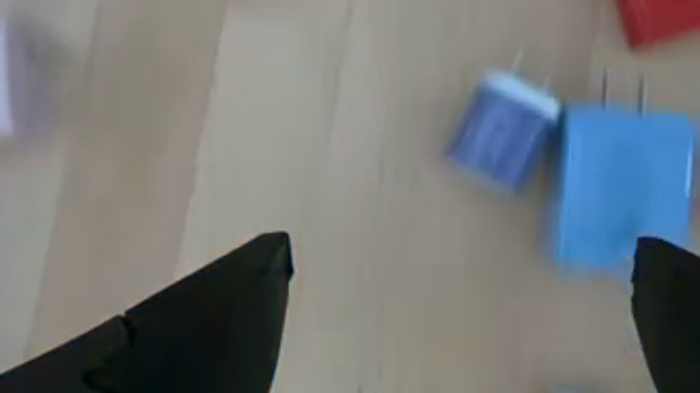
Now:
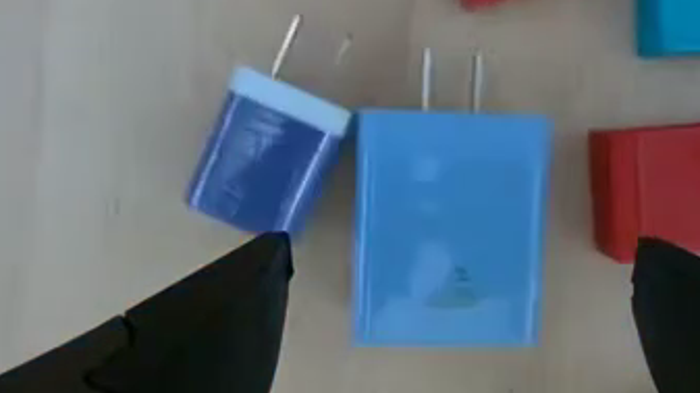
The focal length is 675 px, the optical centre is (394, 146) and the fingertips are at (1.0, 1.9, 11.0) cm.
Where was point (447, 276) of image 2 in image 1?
[625, 225]
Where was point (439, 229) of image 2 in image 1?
[620, 191]
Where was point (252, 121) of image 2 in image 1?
[495, 106]
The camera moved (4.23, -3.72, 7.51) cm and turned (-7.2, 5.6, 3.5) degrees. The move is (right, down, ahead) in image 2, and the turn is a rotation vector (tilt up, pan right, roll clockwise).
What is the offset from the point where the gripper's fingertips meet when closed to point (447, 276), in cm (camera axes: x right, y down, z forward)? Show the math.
Same point in image 1: (625, 225)
Lens distortion: small
With the camera's turn undone = (625, 225) rotated by (7.2, -5.6, -3.5) degrees = (554, 127)
Disparity in y = 127 − 276 = -149 px
Pixels from centre = 127 − 146 = -19 px
Depth = (focal length × move down − pixels from centre × move ahead) ÷ disparity = (675 × (-3.72) − (-19) × 7.51) ÷ (-149) = (-2511 − (-142.69)) ÷ (-149) = -2368.31 ÷ (-149) = 15.9 cm
Right of the camera = (x − centre x) × depth ÷ focal length = (447 − 394) × 15.9 ÷ 675 = 1.2 cm
Down from the camera = (y − centre y) × depth ÷ focal length = (276 − 146) × 15.9 ÷ 675 = 3.1 cm
Offset = (right, down, depth) − fingertips = (1.2, 3.1, 15.9) − (1.0, 1.9, 11.0) = (0.2, 1.2, 4.9) cm
Between the fingers? no
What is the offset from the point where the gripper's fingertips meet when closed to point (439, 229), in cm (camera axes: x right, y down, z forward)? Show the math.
Same point in image 1: (620, 191)
Lens distortion: small
With the camera's turn undone = (620, 191) rotated by (7.2, -5.6, -3.5) degrees = (549, 94)
Disparity in y = 94 − 229 = -135 px
Pixels from centre = 94 − 146 = -52 px
Depth = (focal length × move down − pixels from centre × move ahead) ÷ disparity = (675 × (-3.72) − (-52) × 7.51) ÷ (-135) = (-2511 − (-390.52)) ÷ (-135) = -2120.48 ÷ (-135) = 15.7 cm
Right of the camera = (x − centre x) × depth ÷ focal length = (439 − 394) × 15.7 ÷ 675 = 1.0 cm
Down from the camera = (y − centre y) × depth ÷ focal length = (229 − 146) × 15.7 ÷ 675 = 1.9 cm
Offset = (right, down, depth) − fingertips = (1.0, 1.9, 15.7) − (1.0, 1.9, 11.0) = (0.0, 0.0, 4.7) cm
Between the fingers? no
